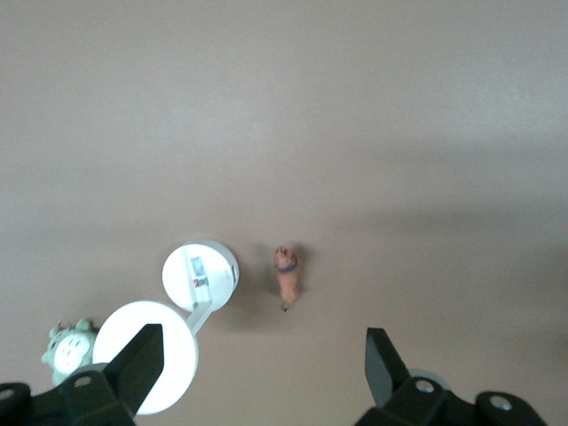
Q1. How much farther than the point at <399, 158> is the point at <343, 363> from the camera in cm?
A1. Roughly 8.6cm farther from the camera.

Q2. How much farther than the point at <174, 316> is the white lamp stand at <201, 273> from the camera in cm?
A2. Roughly 17.4cm farther from the camera.

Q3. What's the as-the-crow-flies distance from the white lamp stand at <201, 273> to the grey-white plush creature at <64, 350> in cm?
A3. Approximately 28.2cm.

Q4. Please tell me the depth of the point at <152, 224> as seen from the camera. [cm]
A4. Somewhere near 57.3cm.

